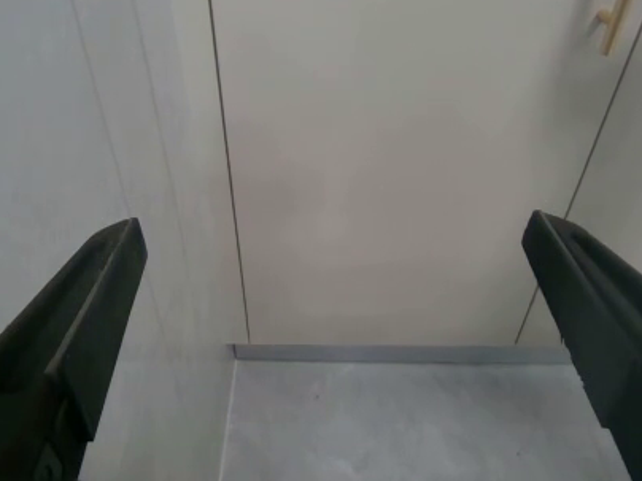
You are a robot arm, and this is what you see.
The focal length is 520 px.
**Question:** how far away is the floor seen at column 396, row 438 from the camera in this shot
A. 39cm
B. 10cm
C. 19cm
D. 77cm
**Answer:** D

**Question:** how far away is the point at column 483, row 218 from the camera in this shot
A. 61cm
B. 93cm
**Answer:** A

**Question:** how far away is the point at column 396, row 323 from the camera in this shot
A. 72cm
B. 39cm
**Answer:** A

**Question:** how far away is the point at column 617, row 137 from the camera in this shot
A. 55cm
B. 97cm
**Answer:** A

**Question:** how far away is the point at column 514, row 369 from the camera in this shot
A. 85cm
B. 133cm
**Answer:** A

